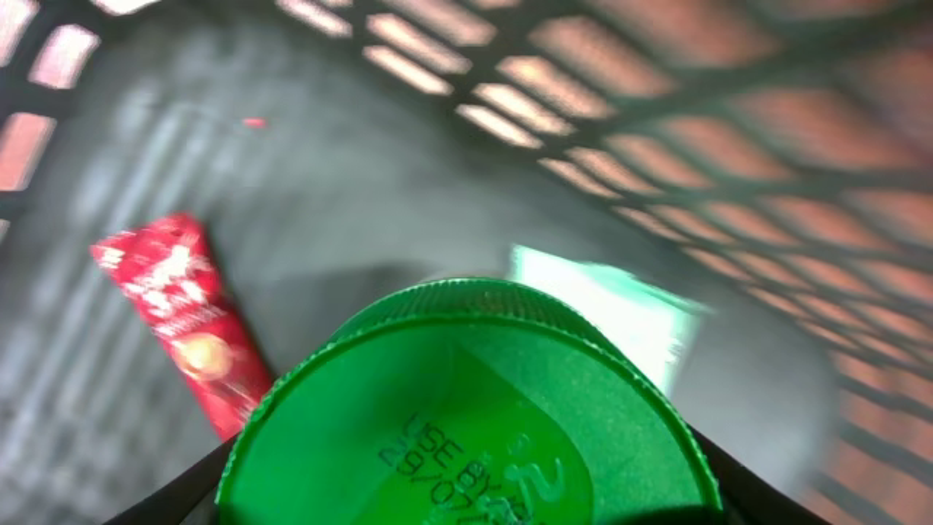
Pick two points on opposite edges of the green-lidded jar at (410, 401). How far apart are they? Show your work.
True size ≈ 5.0 cm
Endpoints: (264, 401), (666, 401)
Size in the image = 666 − 264 = 402 px
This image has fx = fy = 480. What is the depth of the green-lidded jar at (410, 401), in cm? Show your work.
Depth = focal length × true size / size in the image = 480 × 5.0 / 402 = 6.0 cm
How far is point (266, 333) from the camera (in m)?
0.187
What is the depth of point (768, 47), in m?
0.072
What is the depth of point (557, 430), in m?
0.059
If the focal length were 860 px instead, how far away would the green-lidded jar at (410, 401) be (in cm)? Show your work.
Depth = focal length × true size / size in the image = 860 × 5.0 / 402 = 10.7 cm
